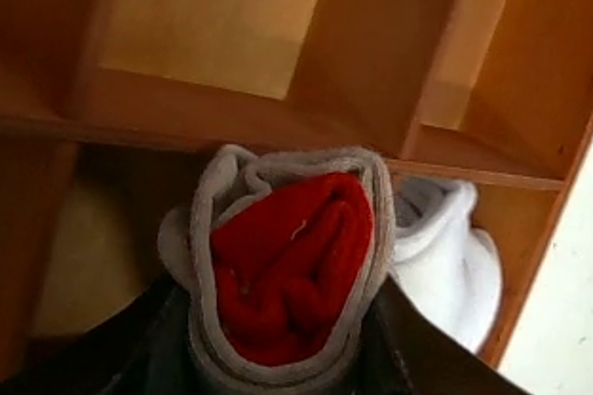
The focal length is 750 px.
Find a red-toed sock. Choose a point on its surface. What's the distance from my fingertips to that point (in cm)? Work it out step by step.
Where the fingertips would meet: pixel (284, 268), depth ≈ 14.9 cm
Red-toed sock: pixel (289, 255), depth ≈ 12.7 cm
Ahead = object depth - fingertip depth = 12.7 - 14.9 = -2.2 cm
Right of the fingertips ≈ 0.2 cm
Down from the fingertips ≈ -0.5 cm
Distance = sqrt(ahead^2 + right^2 + down^2) = sqrt((-2.2)^2 + 0.2^2 + (-0.5)^2) = 2.3 cm
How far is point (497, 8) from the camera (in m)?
0.252
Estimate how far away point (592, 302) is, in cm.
42.0
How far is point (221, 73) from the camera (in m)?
0.188
